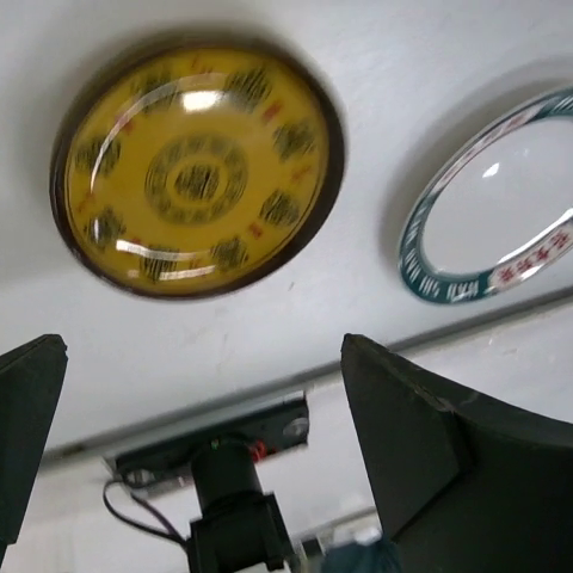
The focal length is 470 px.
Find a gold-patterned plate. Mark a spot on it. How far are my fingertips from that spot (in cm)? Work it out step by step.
Where the fingertips would meet: at (199, 344), depth ≈ 14.9 cm
Gold-patterned plate: at (199, 155), depth ≈ 23.4 cm
Ahead = object depth - fingertip depth = 23.4 - 14.9 = 8.5 cm
Right of the fingertips ≈ -0.3 cm
Down from the fingertips ≈ -8.5 cm
Distance = √(ahead² + right² + down²) = √(8.5² + (-0.3)² + (-8.5)²) = 12.0 cm
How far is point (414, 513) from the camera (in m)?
0.096
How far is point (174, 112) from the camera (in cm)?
21.4
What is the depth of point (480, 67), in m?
0.258
